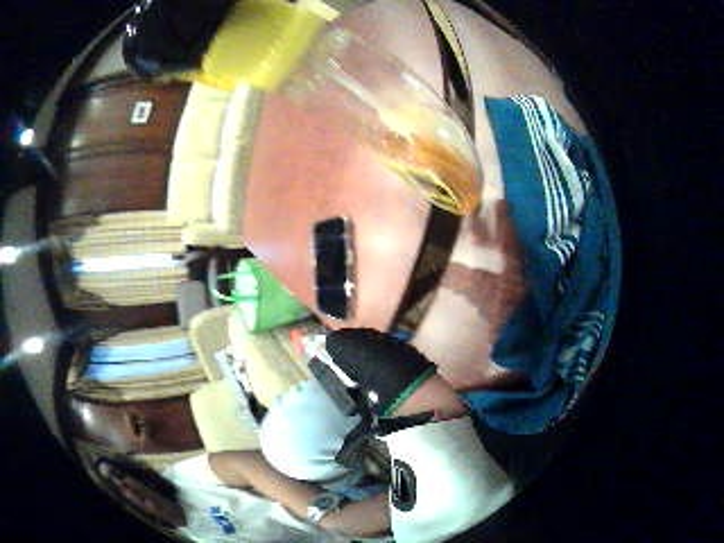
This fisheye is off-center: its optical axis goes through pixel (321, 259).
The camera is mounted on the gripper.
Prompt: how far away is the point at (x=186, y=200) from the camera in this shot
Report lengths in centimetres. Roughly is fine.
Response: It's 112 cm away.

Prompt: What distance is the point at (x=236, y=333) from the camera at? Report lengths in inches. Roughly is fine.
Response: 30 in.

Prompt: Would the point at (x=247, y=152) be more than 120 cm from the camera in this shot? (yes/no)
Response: no

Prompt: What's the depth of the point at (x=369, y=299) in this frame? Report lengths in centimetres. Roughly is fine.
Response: I'd estimate 23 cm.

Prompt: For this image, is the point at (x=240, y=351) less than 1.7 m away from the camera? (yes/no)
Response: yes

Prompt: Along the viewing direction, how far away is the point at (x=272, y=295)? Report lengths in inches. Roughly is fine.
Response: Approximately 24 in.

